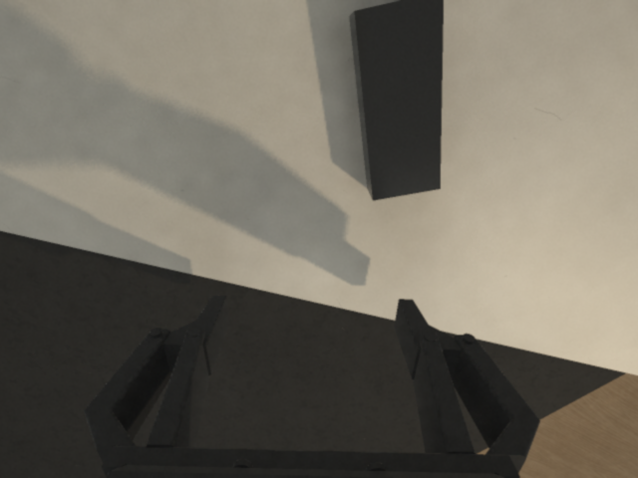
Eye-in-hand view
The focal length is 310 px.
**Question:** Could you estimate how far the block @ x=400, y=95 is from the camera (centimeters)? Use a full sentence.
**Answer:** The camera sees the block @ x=400, y=95 at a depth of 10.8 centimeters.

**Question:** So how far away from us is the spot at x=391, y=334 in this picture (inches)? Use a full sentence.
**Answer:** From the viewpoint of this photo, the spot at x=391, y=334 is 7.3 inches away.

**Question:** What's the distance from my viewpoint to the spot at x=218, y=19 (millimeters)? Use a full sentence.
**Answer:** Measured from the camera, the spot at x=218, y=19 is 107 millimeters away.

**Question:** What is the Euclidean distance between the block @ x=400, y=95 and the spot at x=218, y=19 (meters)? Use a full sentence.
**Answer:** The straight-line distance between the block @ x=400, y=95 and the spot at x=218, y=19 is 0.067 meters.

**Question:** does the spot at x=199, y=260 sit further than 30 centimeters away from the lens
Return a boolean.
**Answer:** False

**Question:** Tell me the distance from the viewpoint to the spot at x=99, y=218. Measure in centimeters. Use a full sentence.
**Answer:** The spot at x=99, y=218 has a depth from the camera of 14.2 centimeters.

